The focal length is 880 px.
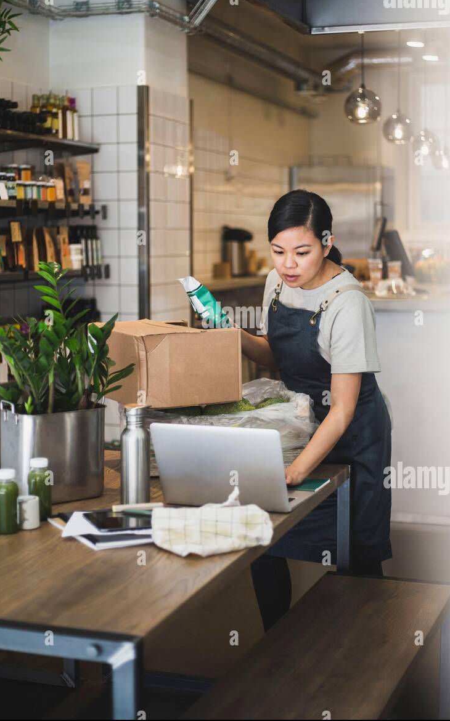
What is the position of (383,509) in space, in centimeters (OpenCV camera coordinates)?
(48, 45, 269)

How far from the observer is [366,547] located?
2655 millimetres

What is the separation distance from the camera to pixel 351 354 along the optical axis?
91.9 inches

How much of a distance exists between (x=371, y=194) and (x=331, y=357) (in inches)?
293

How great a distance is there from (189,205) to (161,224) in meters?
0.50

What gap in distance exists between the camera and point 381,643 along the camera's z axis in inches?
82.5

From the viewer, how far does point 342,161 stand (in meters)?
10.6

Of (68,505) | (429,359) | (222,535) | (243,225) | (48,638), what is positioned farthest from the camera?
(243,225)

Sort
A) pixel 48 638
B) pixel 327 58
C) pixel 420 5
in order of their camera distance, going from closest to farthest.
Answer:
pixel 48 638, pixel 420 5, pixel 327 58

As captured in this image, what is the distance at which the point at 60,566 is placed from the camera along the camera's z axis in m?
1.64

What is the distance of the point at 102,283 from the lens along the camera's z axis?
217 inches

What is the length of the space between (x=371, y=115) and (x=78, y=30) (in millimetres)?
1928

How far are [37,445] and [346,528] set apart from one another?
3.28 feet

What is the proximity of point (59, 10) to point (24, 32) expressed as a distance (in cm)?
25

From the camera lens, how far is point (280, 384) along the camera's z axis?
2.49m

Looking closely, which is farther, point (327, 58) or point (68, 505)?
point (327, 58)

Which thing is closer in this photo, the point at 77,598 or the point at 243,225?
the point at 77,598

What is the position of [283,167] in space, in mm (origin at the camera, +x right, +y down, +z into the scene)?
(641, -2129, 9681)

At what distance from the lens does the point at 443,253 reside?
8.34 m

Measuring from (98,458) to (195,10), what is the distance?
157 inches

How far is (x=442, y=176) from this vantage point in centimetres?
1026

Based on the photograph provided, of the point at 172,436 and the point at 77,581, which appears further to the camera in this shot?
the point at 172,436

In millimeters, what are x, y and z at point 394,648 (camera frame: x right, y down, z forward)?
(395, 672, 2069)
